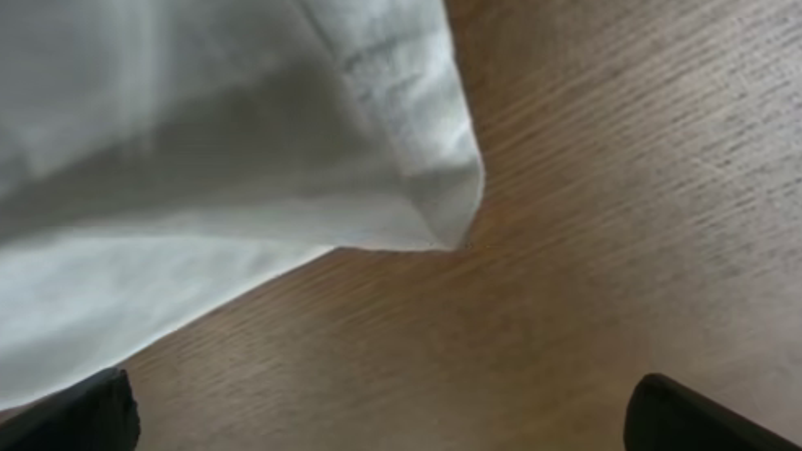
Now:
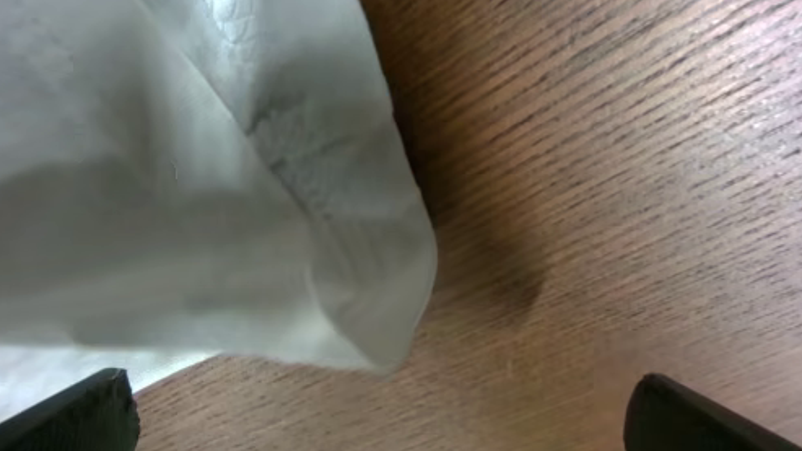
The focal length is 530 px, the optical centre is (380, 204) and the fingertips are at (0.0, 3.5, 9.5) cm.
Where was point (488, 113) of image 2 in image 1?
[503, 131]
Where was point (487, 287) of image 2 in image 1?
[499, 261]
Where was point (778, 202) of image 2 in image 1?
[717, 200]
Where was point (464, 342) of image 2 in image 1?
[481, 306]
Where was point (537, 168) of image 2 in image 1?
[538, 171]
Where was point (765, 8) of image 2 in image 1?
[697, 62]
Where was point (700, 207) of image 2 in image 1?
[659, 202]
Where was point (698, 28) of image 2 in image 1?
[651, 74]
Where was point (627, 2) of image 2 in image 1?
[601, 56]
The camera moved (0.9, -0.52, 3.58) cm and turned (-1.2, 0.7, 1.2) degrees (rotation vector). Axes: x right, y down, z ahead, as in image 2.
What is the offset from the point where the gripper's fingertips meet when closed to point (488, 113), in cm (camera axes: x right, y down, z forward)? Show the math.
Same point in image 1: (503, 131)
Lens distortion: small
Without the rotation = (503, 131) rotated by (1.2, -0.7, -1.2) degrees = (495, 117)
Shift in x = 495 − 488 = 7 px, too small to triangulate
Depth by eye ≈ 8.8 cm
Right of the camera = (x − centre x) × depth ÷ focal length = (488 − 380) × 8.8 ÷ 530 = 1.8 cm
Down from the camera = (y − centre y) × depth ÷ focal length = (113 − 204) × 8.8 ÷ 530 = -1.5 cm
Offset = (right, down, depth) − fingertips = (1.8, -1.5, 8.8) − (0.0, 3.5, 9.5) = (1.8, -5.0, -0.7) cm
Would the fingertips close on that exact spot? no
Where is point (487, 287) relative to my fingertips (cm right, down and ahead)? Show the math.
Same point in image 1: (499, 261)
Lens distortion: small
Without the rotation = (499, 261) rotated by (1.2, -0.7, -1.2) degrees = (493, 247)
Shift in y = 247 − 287 = -40 px
Pixels from centre = 247 − 204 = 43 px
Depth = (focal length × move down − pixels from centre × move ahead) ÷ shift = (530 × (-0.52) − 43 × 3.58) ÷ (-40) = (-275.6 − 153.94) ÷ (-40) = -429.54 ÷ (-40) = 10.7 cm
Right of the camera = (x − centre x) × depth ÷ focal length = (487 − 380) × 10.7 ÷ 530 = 2.2 cm
Down from the camera = (y − centre y) × depth ÷ focal length = (287 − 204) × 10.7 ÷ 530 = 1.7 cm
Offset = (right, down, depth) − fingertips = (2.2, 1.7, 10.7) − (0.0, 3.5, 9.5) = (2.2, -1.8, 1.2) cm
Would the fingertips close on that exact spot? no
